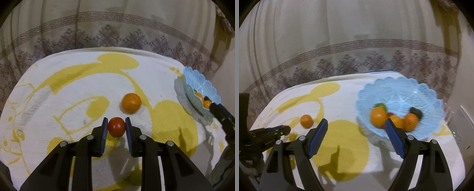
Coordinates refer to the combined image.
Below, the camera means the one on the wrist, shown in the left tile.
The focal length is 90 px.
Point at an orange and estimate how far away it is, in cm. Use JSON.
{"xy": [131, 103], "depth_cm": 16.2}
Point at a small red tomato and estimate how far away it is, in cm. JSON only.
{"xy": [116, 126], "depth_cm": 10.8}
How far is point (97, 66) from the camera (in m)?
0.267
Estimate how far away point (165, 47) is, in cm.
43.5
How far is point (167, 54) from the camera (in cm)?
46.8
